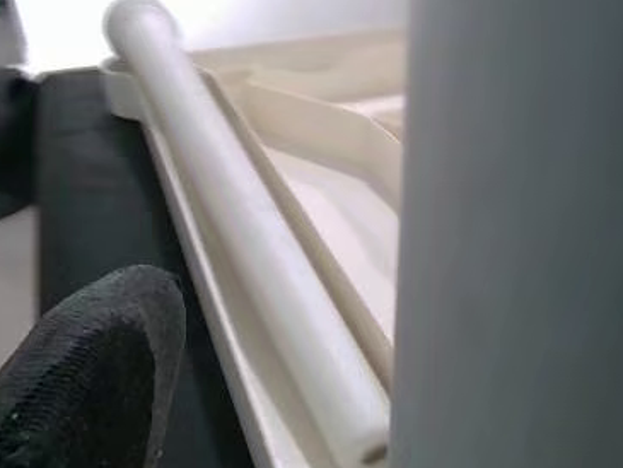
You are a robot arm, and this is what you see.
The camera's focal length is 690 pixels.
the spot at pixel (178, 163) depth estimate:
32.8 cm
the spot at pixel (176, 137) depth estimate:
32.8 cm
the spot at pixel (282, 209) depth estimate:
28.3 cm
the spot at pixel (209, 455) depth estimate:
21.8 cm
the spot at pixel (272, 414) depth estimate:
20.5 cm
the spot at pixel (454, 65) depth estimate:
5.7 cm
